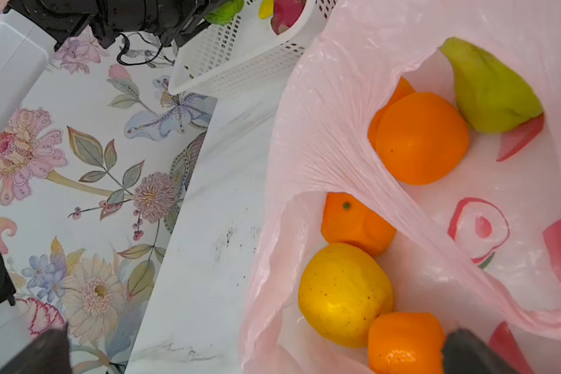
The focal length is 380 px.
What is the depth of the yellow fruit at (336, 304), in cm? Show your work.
Actual size ≈ 7.4 cm
Endpoints: (316, 331), (372, 258)
Size in pixels = √((372 - 316)² + (331 - 258)²) = 92 px
Distance = focal length × actual size / size in pixels = 380 × 7.4 / 92 = 30.6 cm
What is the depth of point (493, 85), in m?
0.29
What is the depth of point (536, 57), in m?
0.16
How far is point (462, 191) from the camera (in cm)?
32.5
